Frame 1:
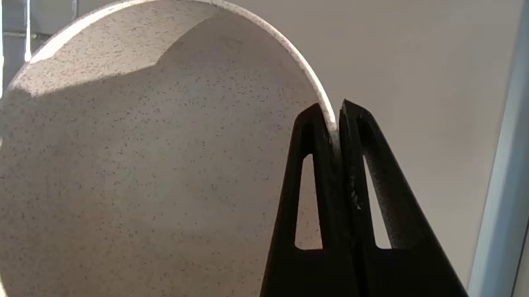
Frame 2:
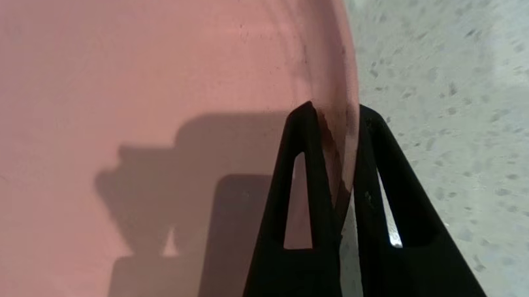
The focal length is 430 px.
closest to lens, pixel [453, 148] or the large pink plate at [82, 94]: pixel [453, 148]
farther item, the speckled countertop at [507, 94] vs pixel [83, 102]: pixel [83, 102]
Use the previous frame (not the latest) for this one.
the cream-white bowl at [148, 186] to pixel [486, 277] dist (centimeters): 26
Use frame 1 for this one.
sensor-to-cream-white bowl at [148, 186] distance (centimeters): 18
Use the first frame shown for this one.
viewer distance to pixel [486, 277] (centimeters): 30
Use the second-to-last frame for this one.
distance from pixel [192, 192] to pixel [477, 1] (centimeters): 20
